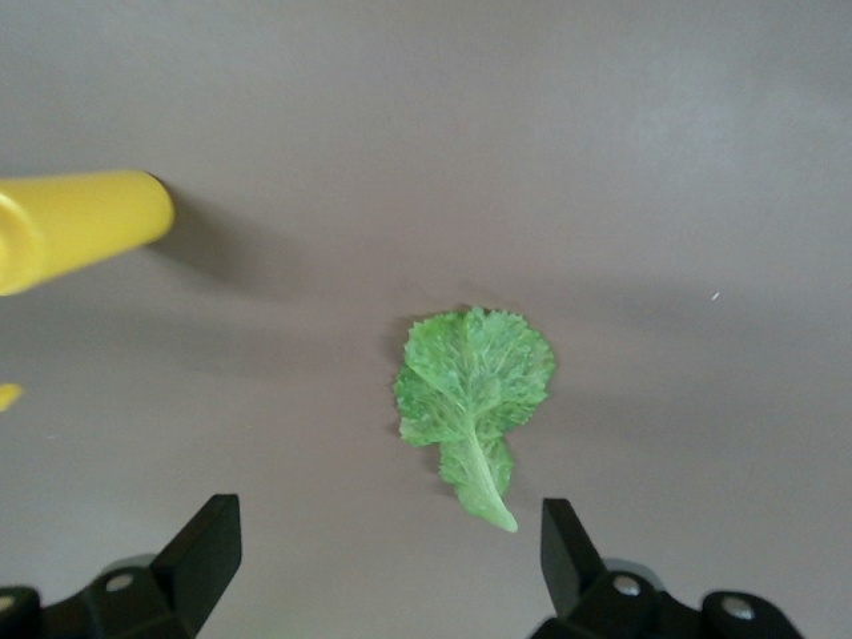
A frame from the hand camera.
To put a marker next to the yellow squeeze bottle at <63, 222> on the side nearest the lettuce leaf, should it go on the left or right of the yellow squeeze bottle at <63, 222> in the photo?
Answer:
right
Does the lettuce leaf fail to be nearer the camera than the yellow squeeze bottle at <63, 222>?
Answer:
yes
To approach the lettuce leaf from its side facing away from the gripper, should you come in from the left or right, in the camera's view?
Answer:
right
